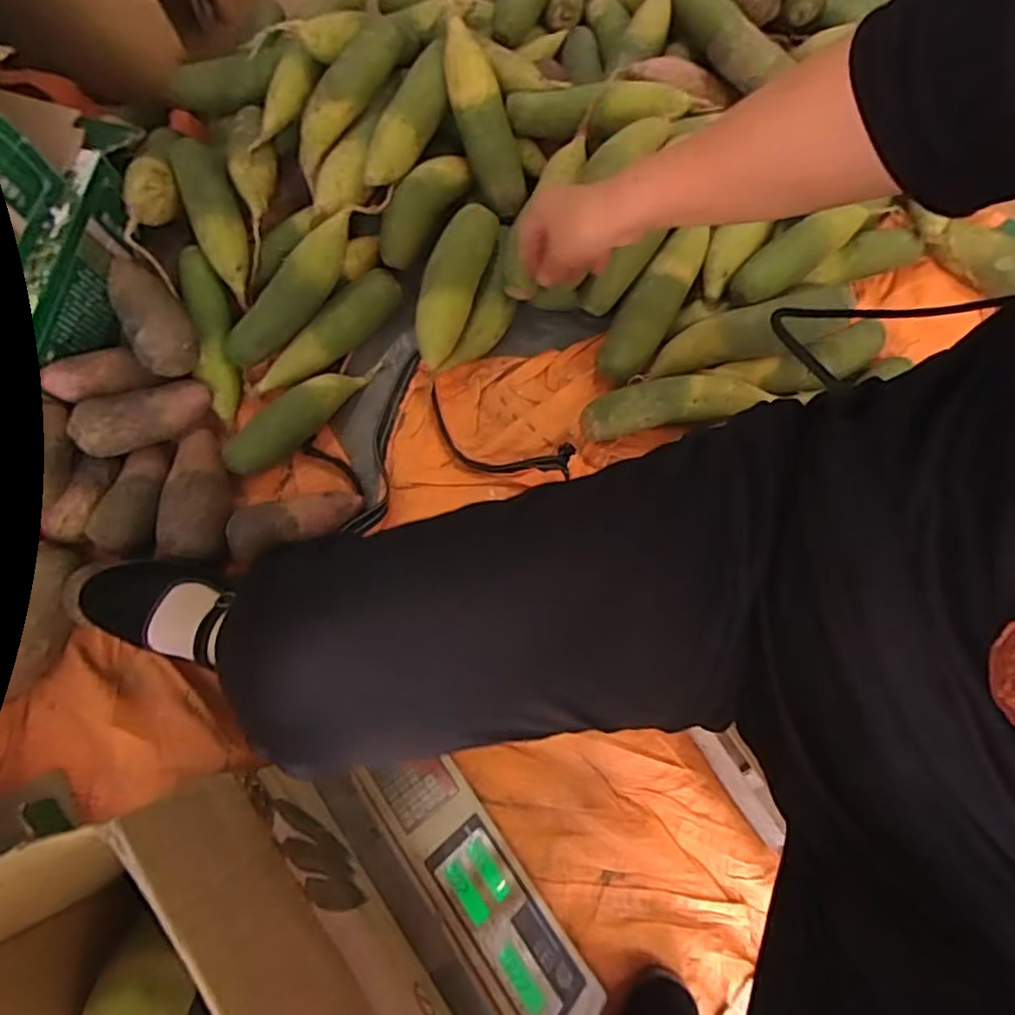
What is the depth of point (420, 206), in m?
0.715
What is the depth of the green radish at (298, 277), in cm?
70.9
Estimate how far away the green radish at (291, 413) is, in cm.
72.0
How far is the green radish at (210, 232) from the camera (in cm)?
74.3
